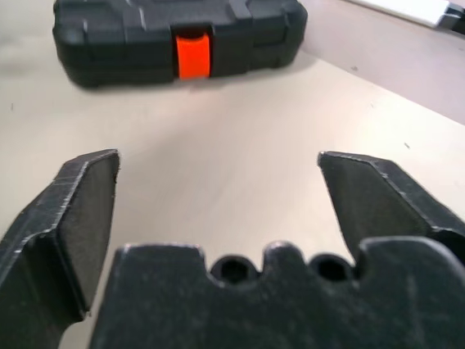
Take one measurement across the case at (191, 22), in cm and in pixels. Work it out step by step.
Real span ≈ 21.5 cm
Opposite edges: (53, 30), (306, 16)
Span in pixels = √((306 − 53)² + (30 − 16)²) = 253 px
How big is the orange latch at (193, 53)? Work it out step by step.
Real span ≈ 3.4 cm
Opposite edges: (192, 38), (196, 77)
Span in pixels = √((196 − 192)² + (77 − 38)²) = 39 px
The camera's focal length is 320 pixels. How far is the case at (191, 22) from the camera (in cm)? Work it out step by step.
Depth = focal length × real span ÷ span in pixels = 320 × 21.5 ÷ 253 = 27.2 cm
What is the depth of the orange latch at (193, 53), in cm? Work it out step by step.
Depth = focal length × real span ÷ span in pixels = 320 × 3.4 ÷ 39 = 27.9 cm
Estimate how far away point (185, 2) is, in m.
0.277
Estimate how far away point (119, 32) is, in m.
0.259
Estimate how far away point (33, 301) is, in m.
0.057
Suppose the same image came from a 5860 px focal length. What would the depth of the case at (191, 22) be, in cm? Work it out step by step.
Depth = focal length × real span ÷ span in pixels = 5860 × 21.5 ÷ 253 = 498.0 cm
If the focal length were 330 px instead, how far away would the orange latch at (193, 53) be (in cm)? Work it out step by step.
Depth = focal length × real span ÷ span in pixels = 330 × 3.4 ÷ 39 = 28.8 cm
